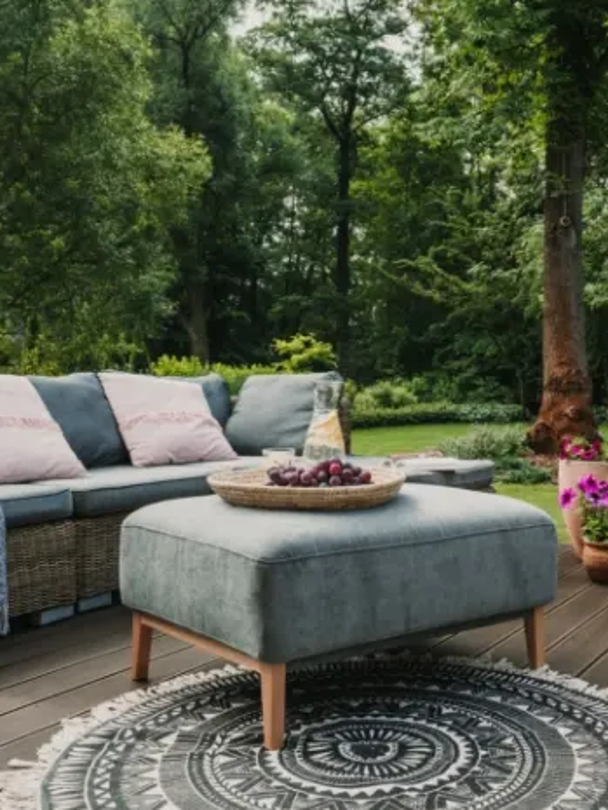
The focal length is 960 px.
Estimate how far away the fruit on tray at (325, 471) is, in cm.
242.0
